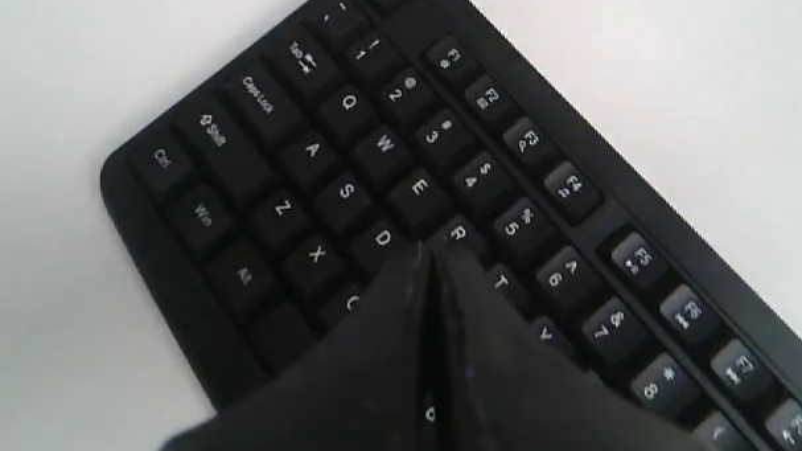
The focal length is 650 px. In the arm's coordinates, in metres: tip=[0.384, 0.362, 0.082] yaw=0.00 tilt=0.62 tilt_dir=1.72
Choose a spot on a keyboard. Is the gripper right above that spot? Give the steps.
Keyboard: pixel (383, 122)
Going straight down, the gripper lands at: (449, 314)
Offset right in the image ≈ -0.021 m
Offset up in the image ≈ 0.061 m
Image right, in the arm's axes = (cos(yaw), sin(yaw)) = (cos(0.00), sin(0.00)) = (1.000, 0.000)
Image up, in the arm's axes = (-sin(yaw), cos(yaw)) = (0.000, 1.000)
Move = offset right × image right + offset up × image up = -0.021 × (1.000, 0.000) + 0.061 × (0.000, 1.000) = (-0.021, 0.061) m
New position = tip + move = (0.384, 0.362) + (-0.021, 0.061) = (0.363, 0.423) m
Length of the move = √((-0.021)² + 0.061²) = 0.065 m
Lined up (within 0.02 m)? 0.065 ≥ 0.02, so no
